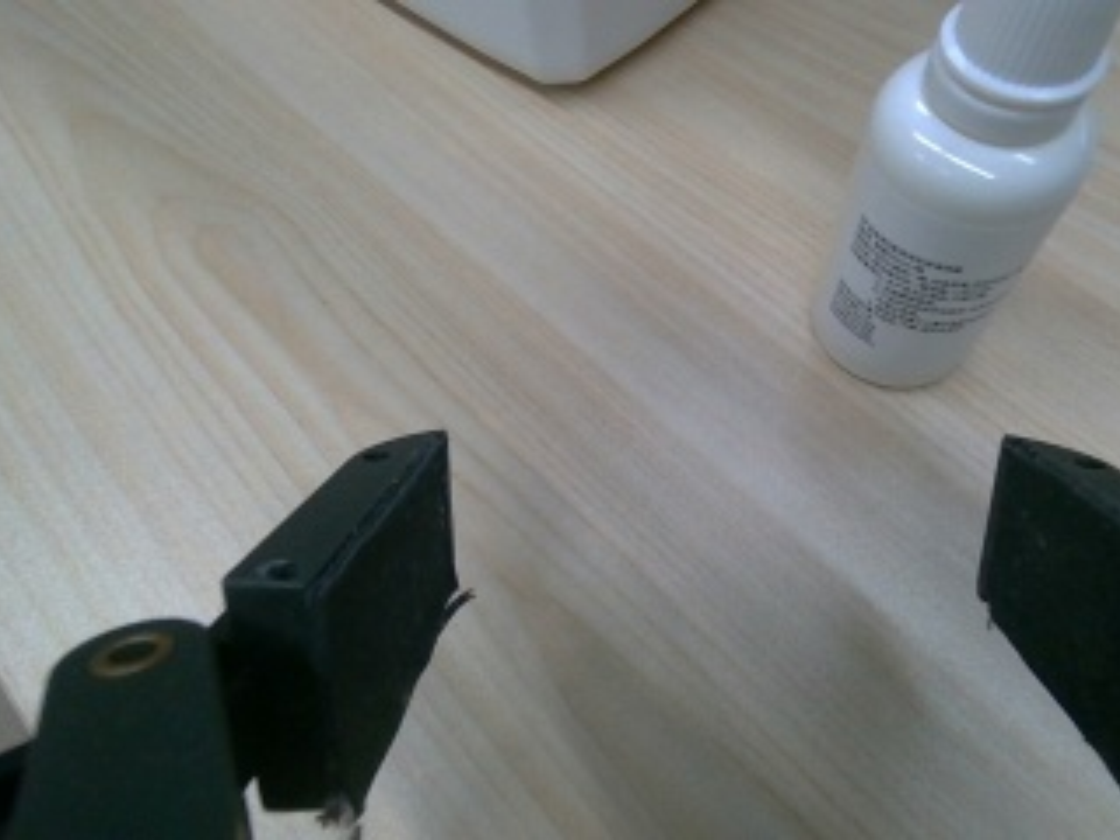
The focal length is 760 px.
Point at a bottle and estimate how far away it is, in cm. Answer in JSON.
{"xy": [953, 211], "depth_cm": 10.2}
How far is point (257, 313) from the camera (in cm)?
15.0
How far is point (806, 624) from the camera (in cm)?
12.3
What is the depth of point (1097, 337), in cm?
14.8
